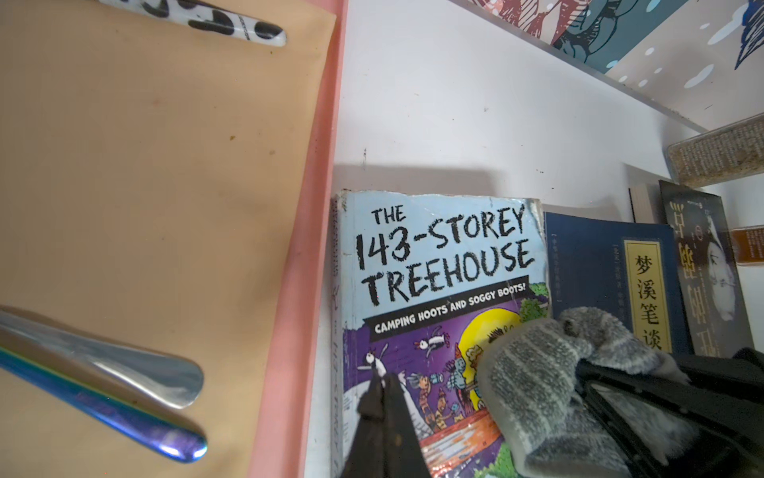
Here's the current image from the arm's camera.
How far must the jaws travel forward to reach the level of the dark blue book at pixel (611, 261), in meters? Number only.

0.138

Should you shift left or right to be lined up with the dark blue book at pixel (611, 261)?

right

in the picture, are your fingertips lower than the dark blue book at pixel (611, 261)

yes

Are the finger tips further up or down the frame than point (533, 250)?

down

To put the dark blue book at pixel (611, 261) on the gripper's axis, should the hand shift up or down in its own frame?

down

